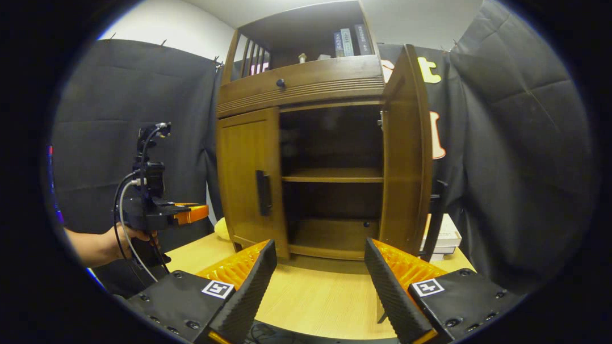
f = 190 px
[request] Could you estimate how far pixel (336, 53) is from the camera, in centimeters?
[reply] approx. 54.2 cm
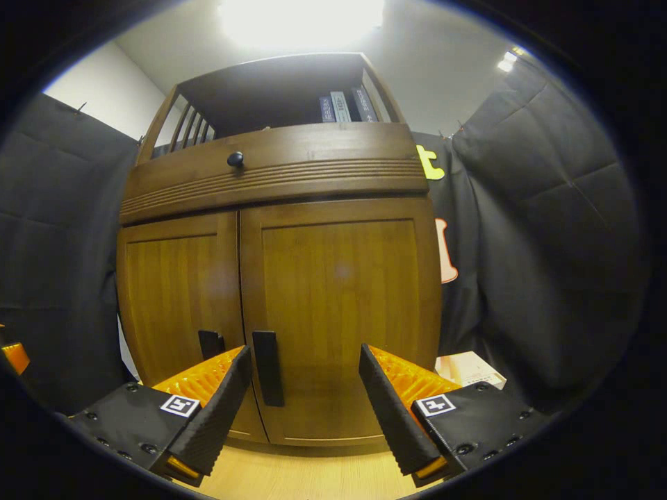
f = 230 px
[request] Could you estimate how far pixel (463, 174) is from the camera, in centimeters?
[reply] approx. 97.8 cm
